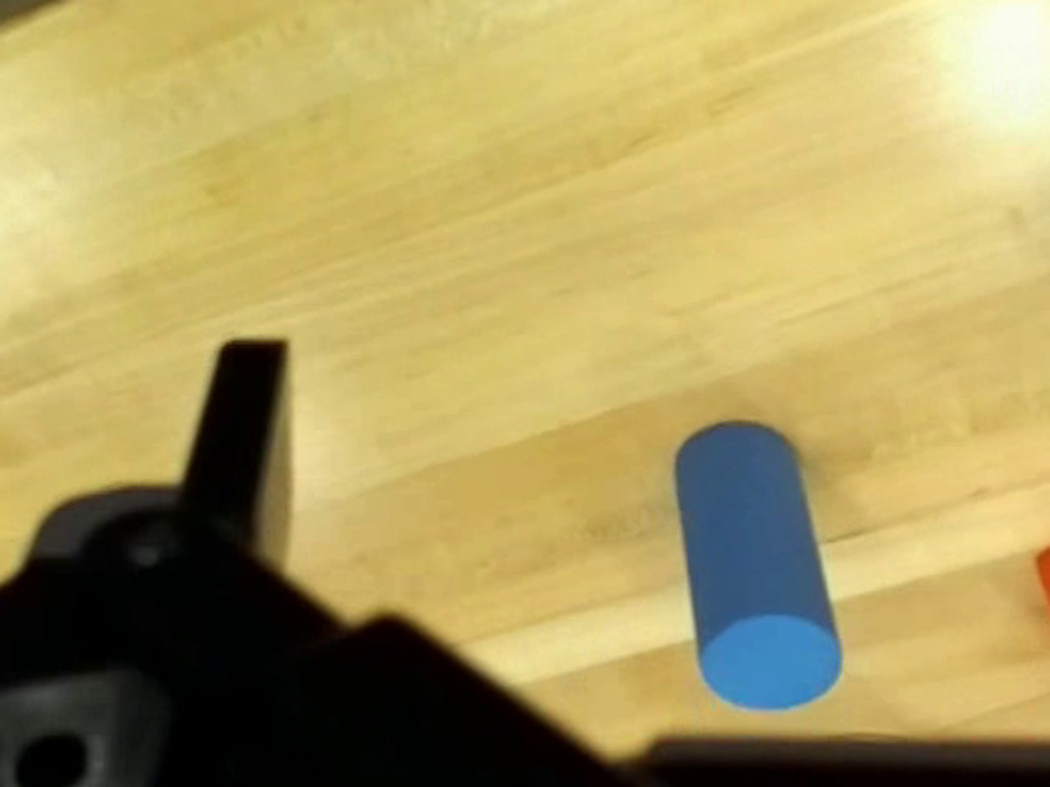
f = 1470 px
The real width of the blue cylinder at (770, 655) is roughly 36 millimetres.
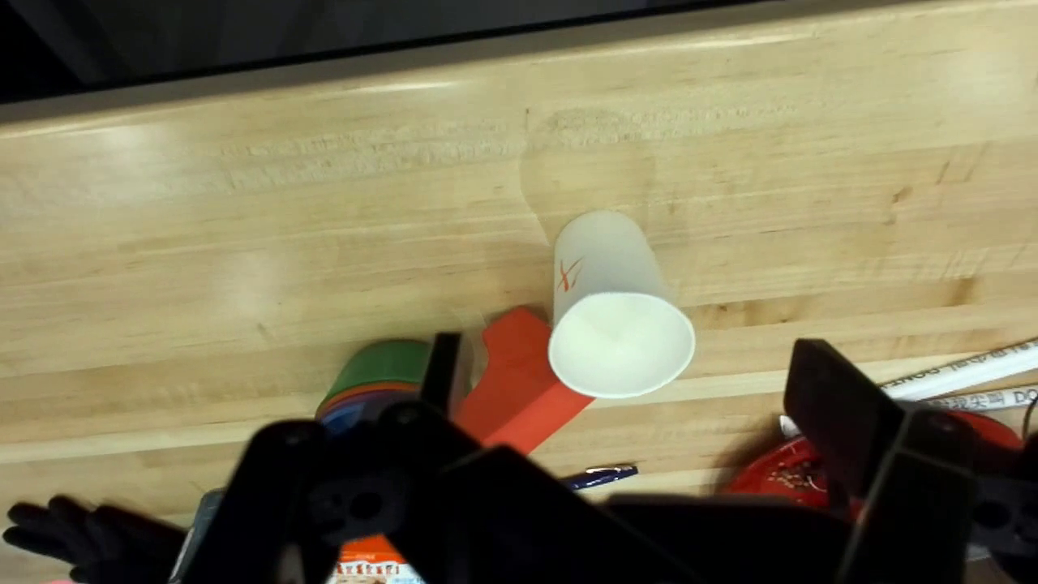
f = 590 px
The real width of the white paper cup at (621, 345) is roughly 65 millimetres.
